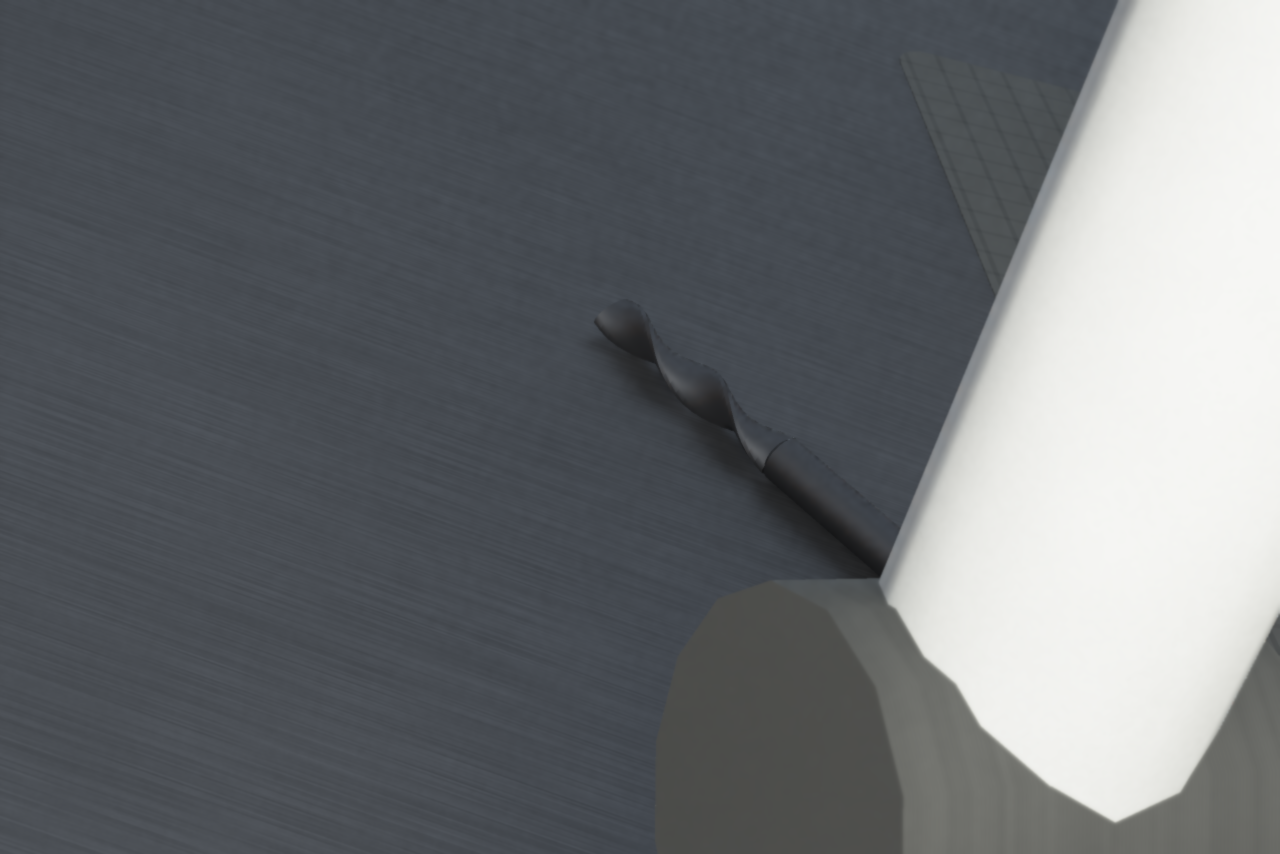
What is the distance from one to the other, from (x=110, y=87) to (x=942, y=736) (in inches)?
16.07

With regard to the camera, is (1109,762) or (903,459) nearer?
(1109,762)

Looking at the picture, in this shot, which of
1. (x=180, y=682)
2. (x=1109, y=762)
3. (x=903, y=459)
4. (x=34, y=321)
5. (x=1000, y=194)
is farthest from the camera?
(x=1000, y=194)

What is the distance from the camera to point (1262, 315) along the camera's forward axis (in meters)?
0.224

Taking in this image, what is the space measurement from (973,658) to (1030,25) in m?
0.622

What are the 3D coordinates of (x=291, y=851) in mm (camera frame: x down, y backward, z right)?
(72, -409, -59)

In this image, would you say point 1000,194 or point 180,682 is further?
point 1000,194

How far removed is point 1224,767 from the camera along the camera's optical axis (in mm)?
263

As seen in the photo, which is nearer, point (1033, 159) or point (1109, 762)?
point (1109, 762)

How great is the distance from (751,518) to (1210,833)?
277 mm

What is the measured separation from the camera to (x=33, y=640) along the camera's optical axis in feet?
1.414

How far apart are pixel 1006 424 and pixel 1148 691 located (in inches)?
1.24

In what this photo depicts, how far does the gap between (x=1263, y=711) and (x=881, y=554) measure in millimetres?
257

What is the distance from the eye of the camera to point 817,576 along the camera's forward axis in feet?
1.720

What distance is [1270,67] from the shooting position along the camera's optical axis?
8.44 inches

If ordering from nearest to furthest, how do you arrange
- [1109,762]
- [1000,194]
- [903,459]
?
[1109,762] → [903,459] → [1000,194]

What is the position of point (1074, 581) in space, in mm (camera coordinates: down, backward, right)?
(15, -241, 44)

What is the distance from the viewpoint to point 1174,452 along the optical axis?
23.2 cm

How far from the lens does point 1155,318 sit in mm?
227

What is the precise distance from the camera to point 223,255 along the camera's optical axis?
55.5cm

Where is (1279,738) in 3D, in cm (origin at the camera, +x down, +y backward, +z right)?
(3.5, -26.9, 7.2)

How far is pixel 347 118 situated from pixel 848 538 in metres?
0.189

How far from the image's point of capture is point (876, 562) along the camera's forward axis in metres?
0.527
